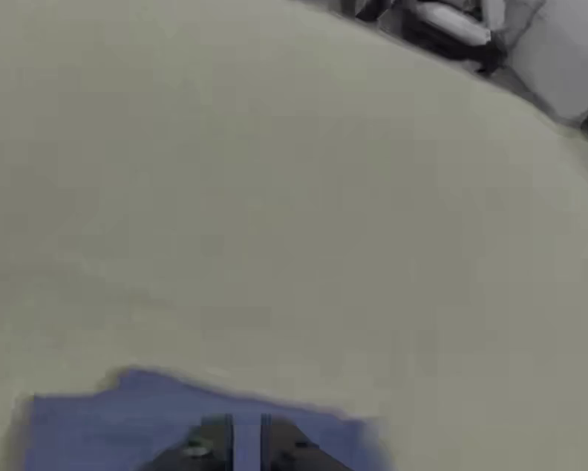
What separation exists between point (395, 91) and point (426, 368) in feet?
1.814

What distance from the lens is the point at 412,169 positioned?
57.1 centimetres

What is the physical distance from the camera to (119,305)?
0.294m

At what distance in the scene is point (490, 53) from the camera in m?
2.276

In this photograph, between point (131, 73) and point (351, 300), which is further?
point (131, 73)

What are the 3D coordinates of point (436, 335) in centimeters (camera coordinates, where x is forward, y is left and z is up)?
(38.9, -13.8, -9.5)

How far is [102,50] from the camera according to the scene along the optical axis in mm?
520

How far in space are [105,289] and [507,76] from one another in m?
3.666

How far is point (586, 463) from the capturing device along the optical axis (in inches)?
13.61

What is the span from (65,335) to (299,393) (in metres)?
0.176

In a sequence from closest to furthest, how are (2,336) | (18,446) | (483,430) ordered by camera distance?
(18,446), (2,336), (483,430)

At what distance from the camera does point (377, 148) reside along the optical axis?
572 mm

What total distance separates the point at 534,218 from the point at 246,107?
486 millimetres

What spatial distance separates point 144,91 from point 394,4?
245.0 cm

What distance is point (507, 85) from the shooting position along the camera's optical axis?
9.590 ft

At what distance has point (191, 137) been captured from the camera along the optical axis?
451mm

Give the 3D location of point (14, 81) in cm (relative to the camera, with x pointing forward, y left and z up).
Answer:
(42.1, 34.0, 19.3)

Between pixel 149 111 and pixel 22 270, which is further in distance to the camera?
pixel 149 111

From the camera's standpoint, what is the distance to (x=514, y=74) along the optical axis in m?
3.093

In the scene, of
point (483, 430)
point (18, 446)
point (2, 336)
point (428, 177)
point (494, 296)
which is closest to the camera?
point (18, 446)

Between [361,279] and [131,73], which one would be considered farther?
[131,73]

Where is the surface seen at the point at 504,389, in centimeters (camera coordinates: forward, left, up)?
(37.4, -21.3, -15.1)

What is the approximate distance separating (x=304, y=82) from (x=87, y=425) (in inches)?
22.12
